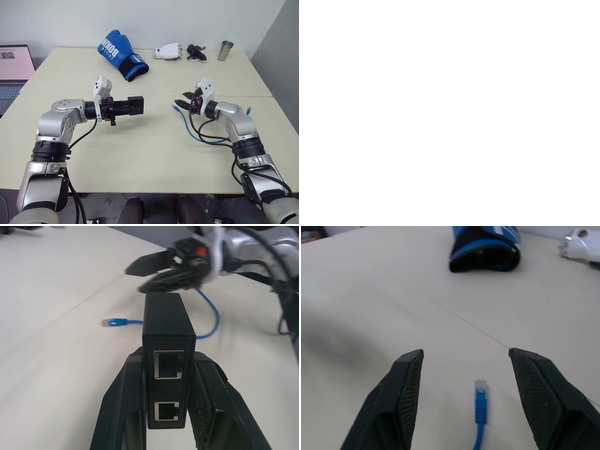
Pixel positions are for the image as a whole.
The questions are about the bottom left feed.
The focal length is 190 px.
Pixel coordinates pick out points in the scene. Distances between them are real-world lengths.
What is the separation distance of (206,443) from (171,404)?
0.021 meters

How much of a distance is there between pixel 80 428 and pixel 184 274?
0.203 meters

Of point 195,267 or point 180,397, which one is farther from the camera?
point 195,267

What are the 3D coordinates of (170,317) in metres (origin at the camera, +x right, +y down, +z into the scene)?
(0.009, -0.009, 0.082)

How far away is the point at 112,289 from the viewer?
0.356 metres

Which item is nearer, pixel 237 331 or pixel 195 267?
pixel 195 267

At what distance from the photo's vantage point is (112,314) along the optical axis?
30.5cm

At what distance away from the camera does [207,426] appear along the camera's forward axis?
0.205ft

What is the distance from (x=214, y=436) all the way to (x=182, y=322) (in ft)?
0.145

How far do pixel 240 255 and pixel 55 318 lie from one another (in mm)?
276

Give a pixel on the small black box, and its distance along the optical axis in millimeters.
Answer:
[168,352], 72 millimeters

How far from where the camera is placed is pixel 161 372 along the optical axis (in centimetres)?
7.5

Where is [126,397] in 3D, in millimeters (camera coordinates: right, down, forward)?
(-7, 19, 61)

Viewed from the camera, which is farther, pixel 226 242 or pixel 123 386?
pixel 226 242

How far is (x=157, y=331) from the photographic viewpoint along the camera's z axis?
71 mm

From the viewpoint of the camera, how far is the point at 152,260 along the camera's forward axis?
255mm

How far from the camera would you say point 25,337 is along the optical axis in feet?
0.786

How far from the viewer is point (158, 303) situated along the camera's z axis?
0.096 meters
